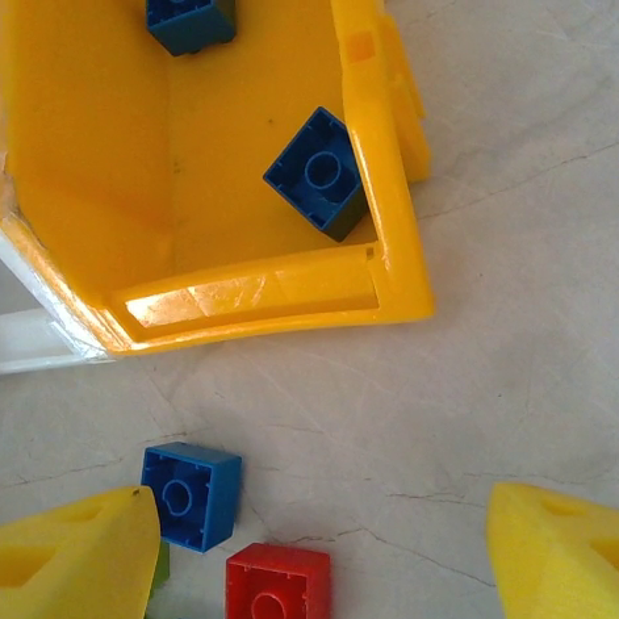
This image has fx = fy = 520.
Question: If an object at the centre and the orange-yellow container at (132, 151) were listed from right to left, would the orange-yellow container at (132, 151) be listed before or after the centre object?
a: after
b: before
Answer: a

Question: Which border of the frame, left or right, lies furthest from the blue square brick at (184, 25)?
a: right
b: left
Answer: a

